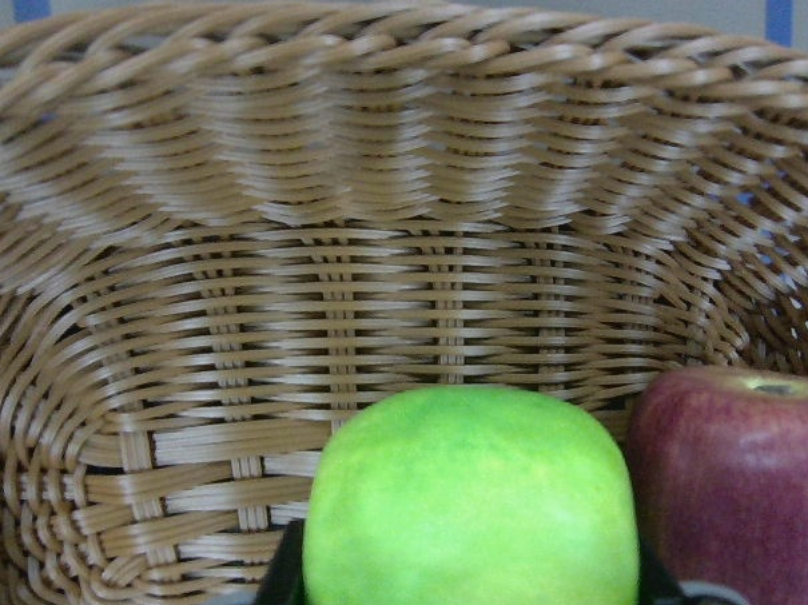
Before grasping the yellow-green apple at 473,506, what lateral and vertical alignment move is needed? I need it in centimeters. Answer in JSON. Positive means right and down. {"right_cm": 0.2, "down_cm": -2.2}
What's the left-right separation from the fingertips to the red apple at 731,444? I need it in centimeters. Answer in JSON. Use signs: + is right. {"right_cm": 6.7}
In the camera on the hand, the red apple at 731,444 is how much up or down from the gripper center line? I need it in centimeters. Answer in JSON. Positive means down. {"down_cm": -2.8}
